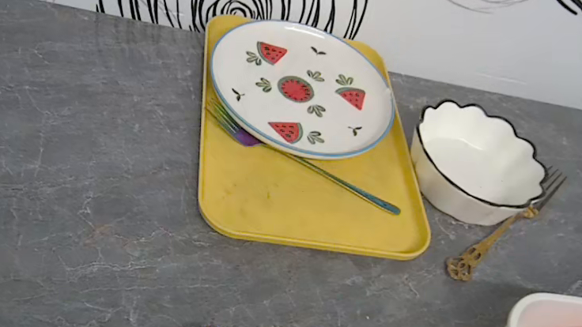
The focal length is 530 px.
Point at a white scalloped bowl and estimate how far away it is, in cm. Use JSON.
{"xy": [478, 166], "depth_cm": 57.6}
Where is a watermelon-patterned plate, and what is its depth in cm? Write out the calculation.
Pixel: (304, 90)
Edges: (212, 54), (390, 125)
Span in the image = √((390 - 212)² + (125 - 54)²) = 192 px
Real span ≈ 20.5 cm
Depth = focal length · real span / span in the image = 530 · 20.5 / 192 = 56.6 cm
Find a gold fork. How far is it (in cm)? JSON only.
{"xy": [462, 264], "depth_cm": 49.9}
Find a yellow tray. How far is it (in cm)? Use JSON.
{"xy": [266, 199], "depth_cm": 49.2}
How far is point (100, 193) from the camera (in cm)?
45.6
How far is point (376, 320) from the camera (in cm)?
44.4
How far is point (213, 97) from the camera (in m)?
0.544
